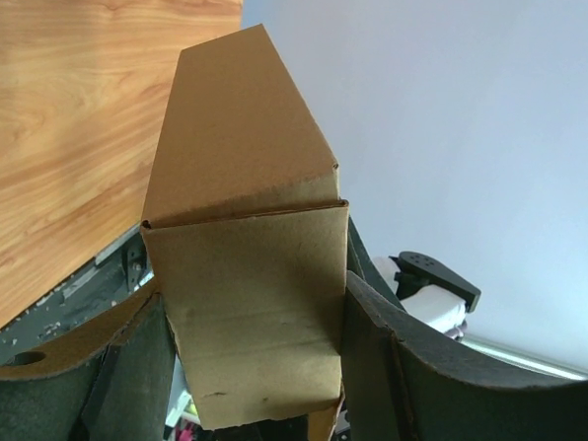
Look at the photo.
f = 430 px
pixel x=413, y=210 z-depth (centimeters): 82.6
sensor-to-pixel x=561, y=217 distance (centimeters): 76.9
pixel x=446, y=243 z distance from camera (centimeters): 83.9
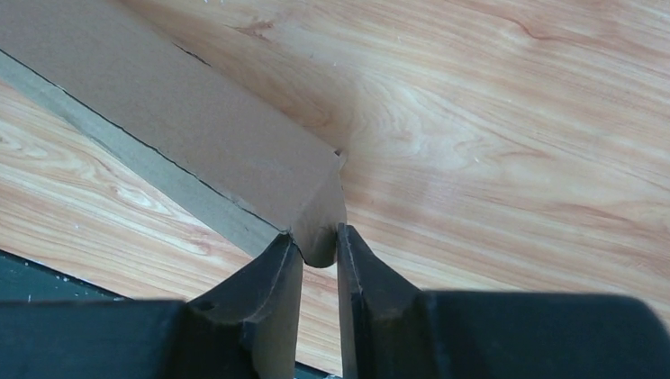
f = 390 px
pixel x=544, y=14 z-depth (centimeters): 21.9
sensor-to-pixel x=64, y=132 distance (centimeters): 25.1
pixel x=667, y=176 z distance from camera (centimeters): 23.0
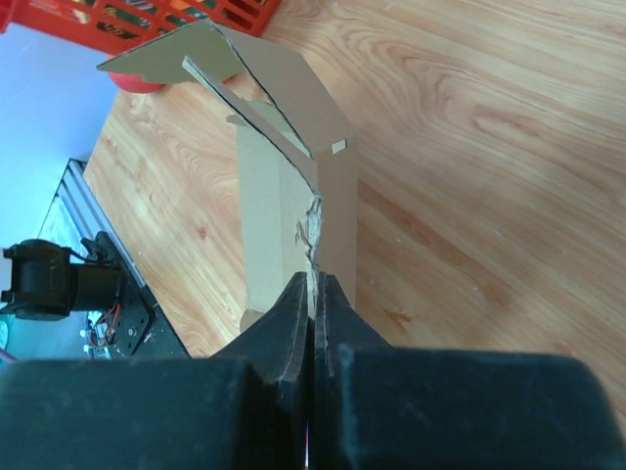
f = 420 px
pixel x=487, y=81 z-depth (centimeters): 30.3
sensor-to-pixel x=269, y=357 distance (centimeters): 7.6
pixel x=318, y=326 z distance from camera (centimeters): 9.4
